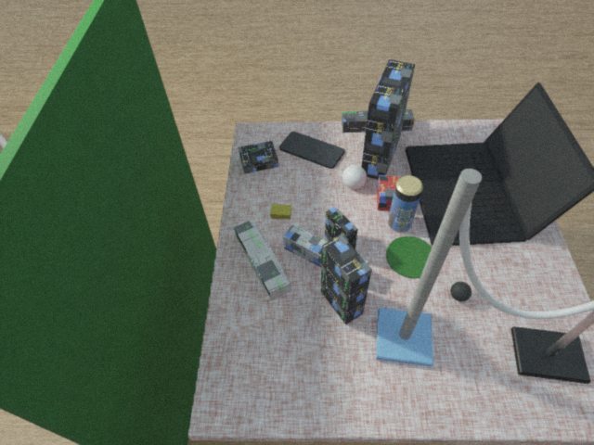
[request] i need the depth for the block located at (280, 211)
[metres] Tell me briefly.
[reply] 0.993 meters, roughly.
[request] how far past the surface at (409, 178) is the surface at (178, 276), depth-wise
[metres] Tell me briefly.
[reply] Around 0.361 meters, I think.
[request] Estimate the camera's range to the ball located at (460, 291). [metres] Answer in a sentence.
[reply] The depth is 0.836 meters.
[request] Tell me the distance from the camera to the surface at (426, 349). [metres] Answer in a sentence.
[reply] I'd say 0.792 meters.
